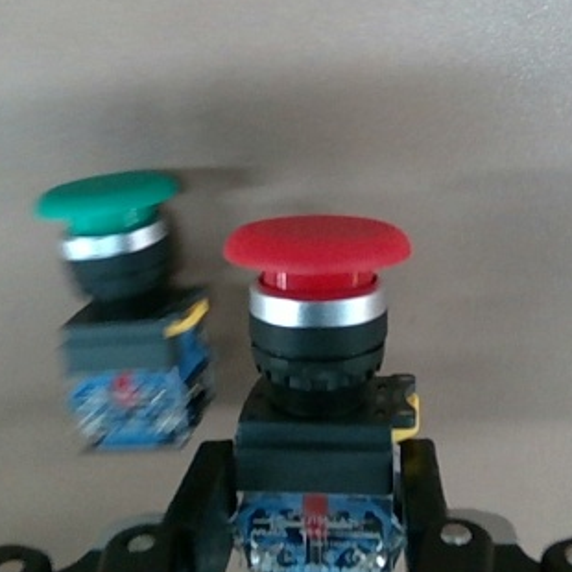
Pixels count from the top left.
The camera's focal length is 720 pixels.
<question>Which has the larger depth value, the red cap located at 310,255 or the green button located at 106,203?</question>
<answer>The green button</answer>
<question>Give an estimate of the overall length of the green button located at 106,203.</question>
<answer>Around 3.7 centimetres</answer>
